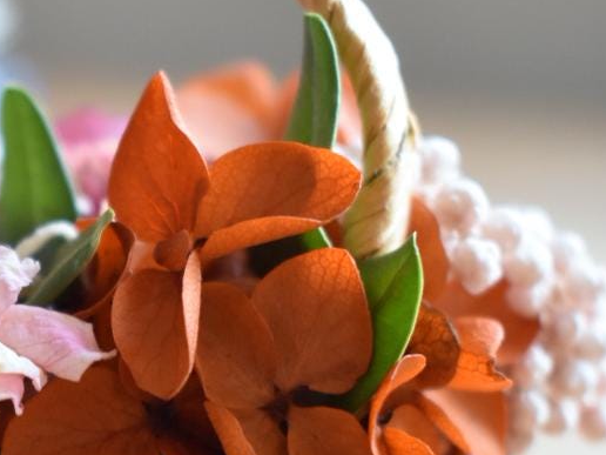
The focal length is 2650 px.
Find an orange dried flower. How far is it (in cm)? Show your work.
Pixel: (202, 227)
Endpoints: (118, 349), (255, 144)
Span in pixels = √((255 - 118)² + (349 - 144)²) = 247 px
True span ≈ 1.8 cm
Distance from the camera = focal length · true span / span in pixels = 2650 · 1.8 / 247 = 19.3 cm
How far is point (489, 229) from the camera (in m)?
0.203
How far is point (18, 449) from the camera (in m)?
0.192
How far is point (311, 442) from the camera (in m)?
0.191
